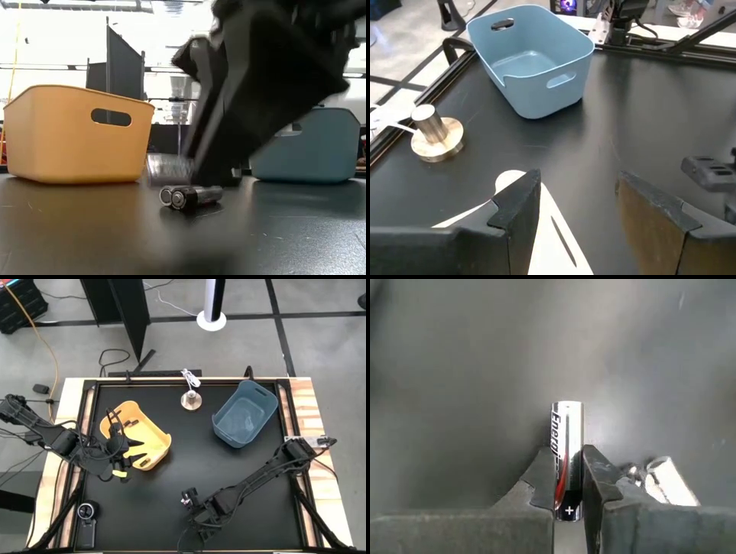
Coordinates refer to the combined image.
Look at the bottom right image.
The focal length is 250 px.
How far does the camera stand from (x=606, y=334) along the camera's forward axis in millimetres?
161

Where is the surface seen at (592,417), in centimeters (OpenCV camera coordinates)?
(2.4, 0.1, 15.1)

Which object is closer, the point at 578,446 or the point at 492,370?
the point at 578,446

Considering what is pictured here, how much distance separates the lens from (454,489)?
13.0 centimetres

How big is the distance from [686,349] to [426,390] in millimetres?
166

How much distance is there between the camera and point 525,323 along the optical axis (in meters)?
0.151

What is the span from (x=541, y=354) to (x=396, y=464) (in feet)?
0.339

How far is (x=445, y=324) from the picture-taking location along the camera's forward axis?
0.142 m

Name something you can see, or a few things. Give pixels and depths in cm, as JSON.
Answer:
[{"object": "silvery battery", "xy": [565, 444], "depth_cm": 11.0}]

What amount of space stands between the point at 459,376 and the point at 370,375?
0.162 ft

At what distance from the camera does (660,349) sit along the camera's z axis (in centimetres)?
16.7

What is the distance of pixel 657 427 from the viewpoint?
0.521 ft

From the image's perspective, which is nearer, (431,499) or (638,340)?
(431,499)

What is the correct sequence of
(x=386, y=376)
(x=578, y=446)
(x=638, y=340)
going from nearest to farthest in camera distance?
(x=578, y=446) < (x=386, y=376) < (x=638, y=340)

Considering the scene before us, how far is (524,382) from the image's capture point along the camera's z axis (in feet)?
0.479

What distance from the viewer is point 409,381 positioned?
0.133 meters

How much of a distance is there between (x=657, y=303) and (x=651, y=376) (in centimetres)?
5.2

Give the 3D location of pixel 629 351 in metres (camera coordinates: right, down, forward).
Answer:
(0.049, -0.041, 0.162)
